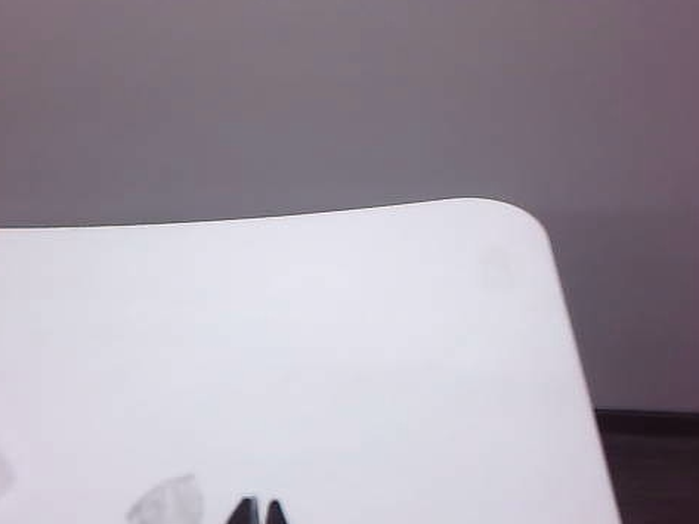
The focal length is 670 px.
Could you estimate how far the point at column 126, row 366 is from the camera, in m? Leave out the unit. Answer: 0.377
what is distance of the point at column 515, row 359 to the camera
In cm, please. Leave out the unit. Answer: 36.1
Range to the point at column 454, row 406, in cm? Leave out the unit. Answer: 34.0
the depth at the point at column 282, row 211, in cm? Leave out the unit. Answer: 89.1
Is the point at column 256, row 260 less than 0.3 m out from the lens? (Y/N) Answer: N
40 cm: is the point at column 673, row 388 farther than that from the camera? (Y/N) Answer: Y
